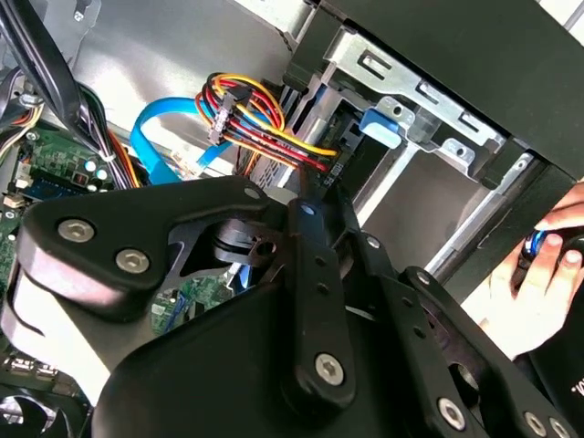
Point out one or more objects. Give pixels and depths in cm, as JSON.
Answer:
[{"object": "blue latch", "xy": [381, 124], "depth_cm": 13.9}]

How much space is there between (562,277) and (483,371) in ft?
1.083

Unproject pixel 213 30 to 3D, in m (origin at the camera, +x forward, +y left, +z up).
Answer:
(0.259, 0.056, 0.134)

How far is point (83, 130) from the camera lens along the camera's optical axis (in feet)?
0.684

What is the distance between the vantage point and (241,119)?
143 millimetres

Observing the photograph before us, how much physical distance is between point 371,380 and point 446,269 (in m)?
0.109

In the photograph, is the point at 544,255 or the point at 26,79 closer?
the point at 26,79

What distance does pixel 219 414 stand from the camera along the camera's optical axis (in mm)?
58

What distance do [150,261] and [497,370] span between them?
0.293 ft

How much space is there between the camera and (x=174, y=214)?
0.294 feet

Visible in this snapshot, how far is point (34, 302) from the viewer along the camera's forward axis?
2.85 inches

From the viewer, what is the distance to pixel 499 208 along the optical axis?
15.7 cm

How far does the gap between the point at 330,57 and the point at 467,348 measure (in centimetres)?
9.8

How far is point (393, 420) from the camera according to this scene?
0.070 metres

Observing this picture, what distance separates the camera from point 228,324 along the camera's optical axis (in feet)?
0.245

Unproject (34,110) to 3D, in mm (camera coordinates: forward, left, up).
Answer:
(233, 167, 69)

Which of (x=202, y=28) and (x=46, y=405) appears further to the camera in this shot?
(x=46, y=405)

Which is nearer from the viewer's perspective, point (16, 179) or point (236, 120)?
point (236, 120)
